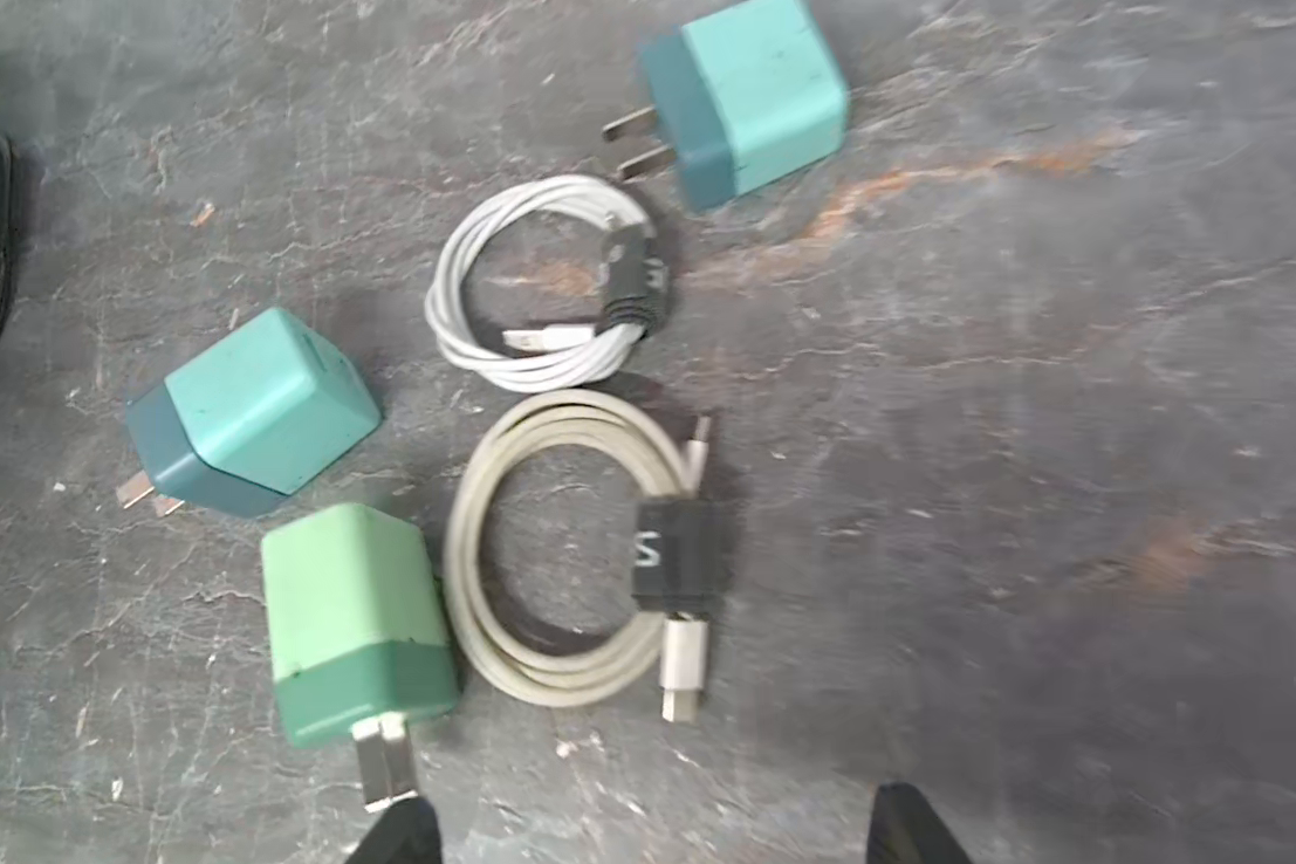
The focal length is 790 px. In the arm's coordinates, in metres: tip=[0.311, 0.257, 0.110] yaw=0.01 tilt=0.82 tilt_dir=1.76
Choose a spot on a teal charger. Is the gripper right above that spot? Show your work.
Teal charger: at (267, 406)
Going straight down, the gripper lands at: (722, 786)
Gap right in the picture ≈ -0.104 m
Gap up in the picture ≈ 0.079 m
Picture right, in the arm's axes = (cos(yaw), sin(yaw)) = (cos(0.01), sin(0.01)) = (1.000, 0.010)
Picture up, in the arm's axes = (-sin(yaw), cos(yaw)) = (-0.010, 1.000)
Move = gap right × picture right + gap up × picture up = -0.104 × (1.000, 0.010) + 0.079 × (-0.010, 1.000) = (-0.105, 0.078) m
Target = tip + move = (0.311, 0.257) + (-0.105, 0.078) = (0.206, 0.335) m
Length of the move = √((-0.105)² + 0.078²) = 0.131 m
Lined up (within 0.02 m)? 0.131 ≥ 0.02, so no
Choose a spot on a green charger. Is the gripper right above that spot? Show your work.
Green charger: at (361, 640)
Going straight down, the gripper lands at: (722, 786)
Gap right in the picture ≈ -0.073 m
Gap up in the picture ≈ 0.029 m
Picture right, in the arm's axes = (cos(yaw), sin(yaw)) = (cos(0.01), sin(0.01)) = (1.000, 0.010)
Picture up, in the arm's axes = (-sin(yaw), cos(yaw)) = (-0.010, 1.000)
Move = gap right × picture right + gap up × picture up = -0.073 × (1.000, 0.010) + 0.029 × (-0.010, 1.000) = (-0.073, 0.028) m
Target = tip + move = (0.311, 0.257) + (-0.073, 0.028) = (0.238, 0.285) m
Length of the move = √((-0.073)² + 0.028²) = 0.078 m
Lined up (within 0.02 m)? 0.078 ≥ 0.02, so no
